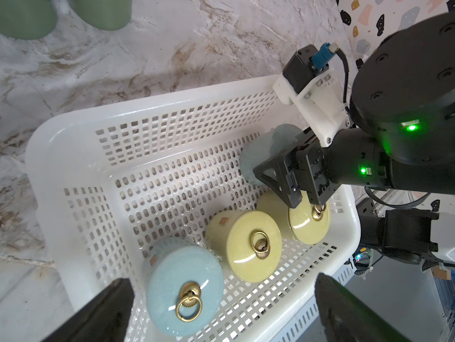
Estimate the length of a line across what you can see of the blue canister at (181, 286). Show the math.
Real span ~ 7.7 cm
Edges: (146, 287), (223, 285)
Apparent span = sqrt((223 - 146)**2 + (287 - 285)**2) = 77 px
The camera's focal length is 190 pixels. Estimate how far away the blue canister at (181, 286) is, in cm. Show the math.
Depth = focal length * real span / apparent span = 190 * 7.7 / 77 = 19.0 cm
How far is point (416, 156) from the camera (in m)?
0.115
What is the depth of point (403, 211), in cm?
35.4
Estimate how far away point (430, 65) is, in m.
0.098
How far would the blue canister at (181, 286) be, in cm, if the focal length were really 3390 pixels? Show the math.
Depth = focal length * real span / apparent span = 3390 * 7.7 / 77 = 339.0 cm
